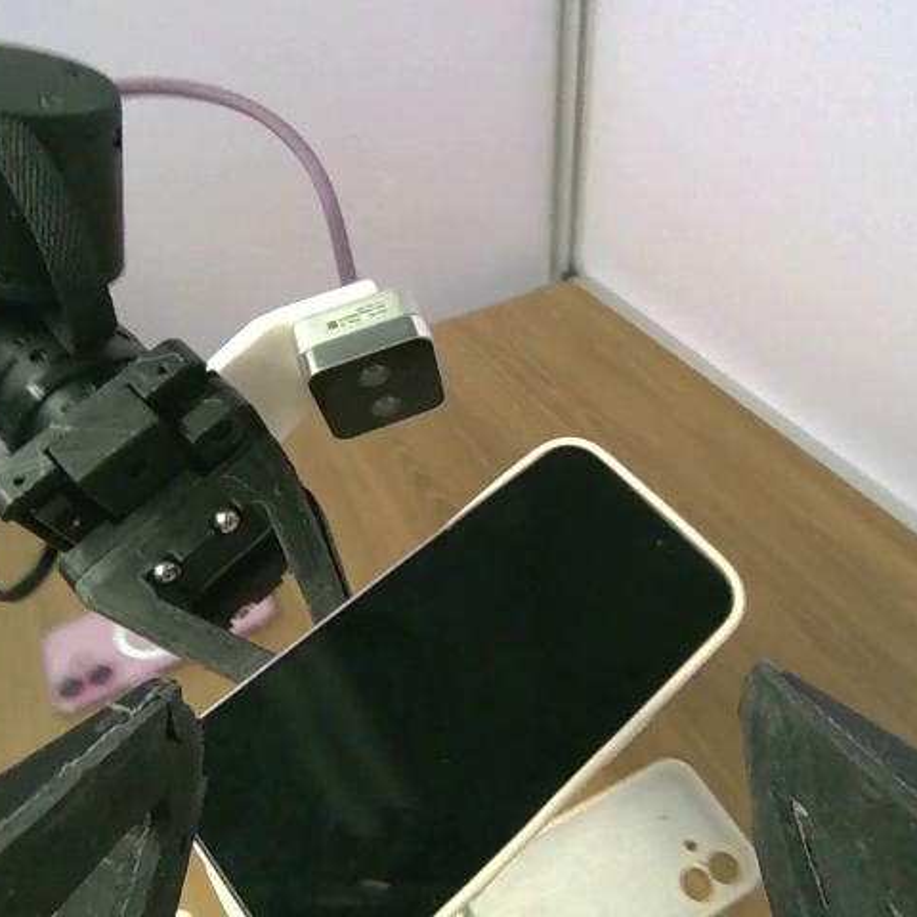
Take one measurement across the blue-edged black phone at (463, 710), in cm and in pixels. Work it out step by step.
Physical size ~ 7.1 cm
Endpoints: (366, 589), (549, 817)
Apparent size = sqrt((549 - 366)**2 + (817 - 589)**2) = 292 px
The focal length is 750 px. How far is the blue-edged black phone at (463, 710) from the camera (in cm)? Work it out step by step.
Depth = focal length * physical size / apparent size = 750 * 7.1 / 292 = 18.2 cm
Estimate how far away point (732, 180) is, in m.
0.62
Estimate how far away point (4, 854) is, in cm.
5.8
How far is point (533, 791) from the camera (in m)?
0.17
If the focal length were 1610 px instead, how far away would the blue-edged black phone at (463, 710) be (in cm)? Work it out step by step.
Depth = focal length * physical size / apparent size = 1610 * 7.1 / 292 = 39.1 cm
